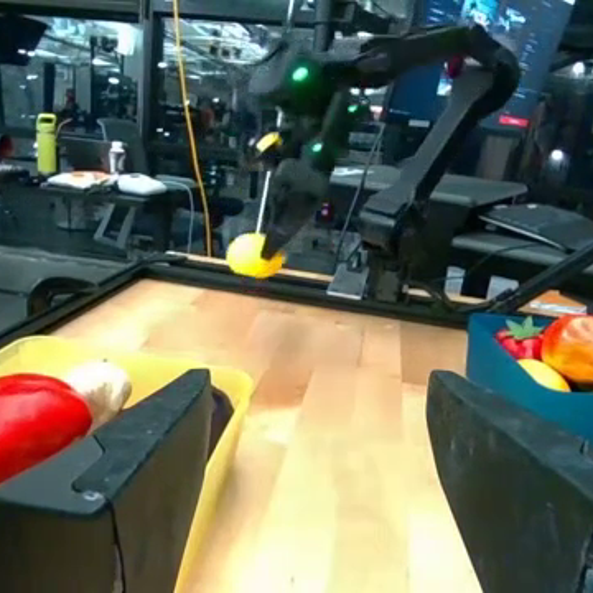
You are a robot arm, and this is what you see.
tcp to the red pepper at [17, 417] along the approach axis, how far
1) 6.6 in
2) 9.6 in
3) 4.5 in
1) 6.6 in
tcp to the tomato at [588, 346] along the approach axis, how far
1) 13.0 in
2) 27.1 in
1) 13.0 in
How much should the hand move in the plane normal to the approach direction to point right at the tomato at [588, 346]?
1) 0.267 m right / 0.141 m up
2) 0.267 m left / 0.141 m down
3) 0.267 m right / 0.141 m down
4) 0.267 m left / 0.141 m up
3) 0.267 m right / 0.141 m down
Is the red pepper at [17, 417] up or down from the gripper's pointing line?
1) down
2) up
1) down
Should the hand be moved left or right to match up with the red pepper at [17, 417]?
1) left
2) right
1) left
